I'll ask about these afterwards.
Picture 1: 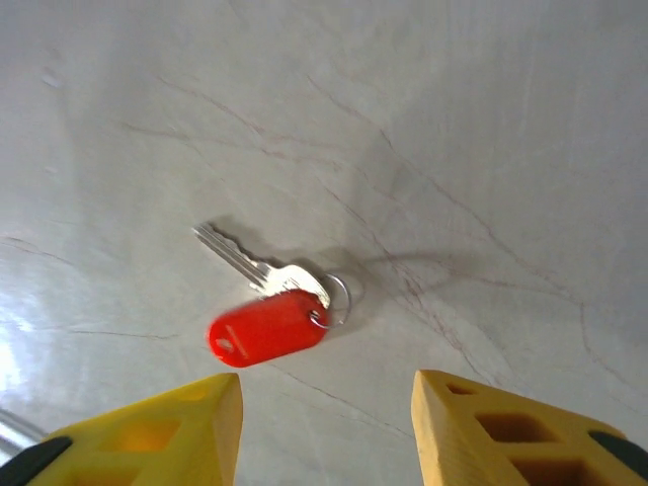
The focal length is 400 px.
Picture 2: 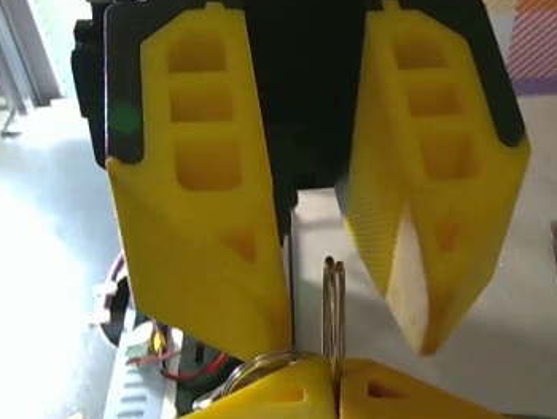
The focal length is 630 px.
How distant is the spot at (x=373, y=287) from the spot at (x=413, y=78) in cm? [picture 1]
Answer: 6.5 cm.
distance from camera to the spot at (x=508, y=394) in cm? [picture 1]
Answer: 7.6 cm.
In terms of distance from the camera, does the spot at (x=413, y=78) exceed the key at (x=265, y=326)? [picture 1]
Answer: No.
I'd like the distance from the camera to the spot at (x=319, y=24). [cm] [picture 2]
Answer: 14.2 cm.
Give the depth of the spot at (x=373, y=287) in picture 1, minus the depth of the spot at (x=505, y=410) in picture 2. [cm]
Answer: -28.6 cm.
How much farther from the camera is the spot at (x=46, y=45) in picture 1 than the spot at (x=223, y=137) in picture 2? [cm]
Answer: 3.5 cm.
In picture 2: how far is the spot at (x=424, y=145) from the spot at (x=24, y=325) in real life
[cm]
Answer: 46.6 cm.
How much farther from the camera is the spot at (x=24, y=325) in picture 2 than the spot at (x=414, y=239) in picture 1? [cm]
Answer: 38.2 cm.
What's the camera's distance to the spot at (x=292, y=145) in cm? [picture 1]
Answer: 12.6 cm.
